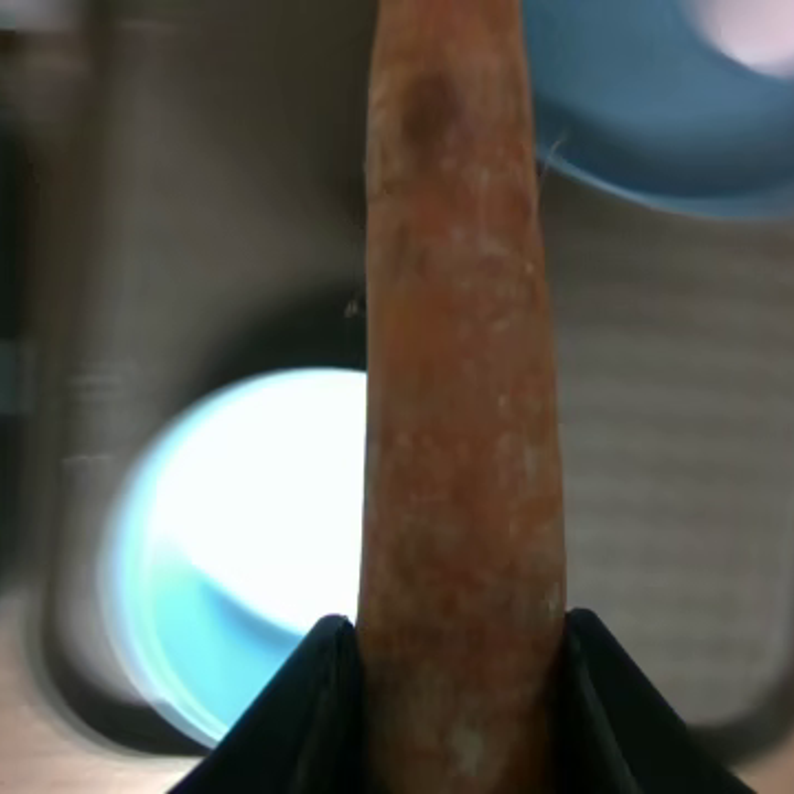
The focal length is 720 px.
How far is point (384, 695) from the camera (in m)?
0.080
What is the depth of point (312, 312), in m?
0.248
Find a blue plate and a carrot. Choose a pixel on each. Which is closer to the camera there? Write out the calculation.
Blue plate: at (700, 135), depth ≈ 25.9 cm
Carrot: at (466, 552), depth ≈ 8.1 cm
Compare the depths: 8.1 < 25.9
Answer: carrot
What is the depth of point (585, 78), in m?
0.254
